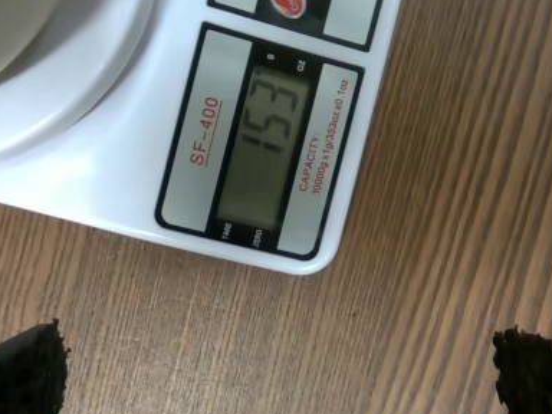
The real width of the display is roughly 2.0 centimeters.
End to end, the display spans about 5.1 centimeters.
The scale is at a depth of 15.0 centimeters.
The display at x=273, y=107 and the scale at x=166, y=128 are 3.6 centimeters apart.
